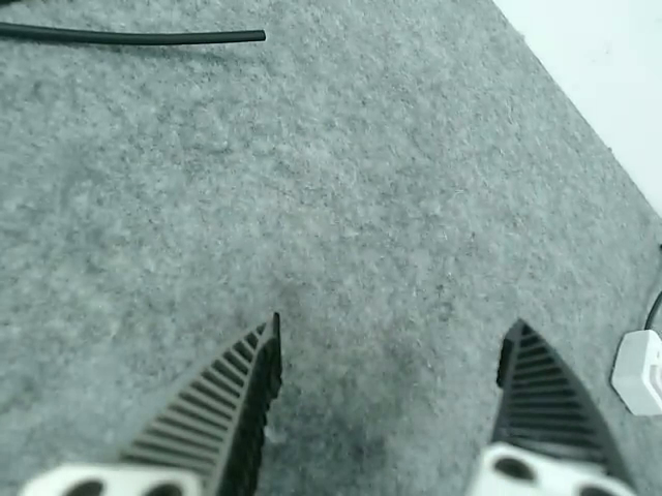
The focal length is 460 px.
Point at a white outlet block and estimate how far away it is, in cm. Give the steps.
Position in the image: (637, 369)
Endpoints: (636, 332), (636, 414)
Size in pixels = 414 - 332 = 82 px
True size ≈ 4.3 cm
Distance = focal length · true size / size in pixels = 460 · 4.3 / 82 = 24.1 cm
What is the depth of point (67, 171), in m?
0.130
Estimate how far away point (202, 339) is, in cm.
13.7
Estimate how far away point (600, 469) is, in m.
0.074
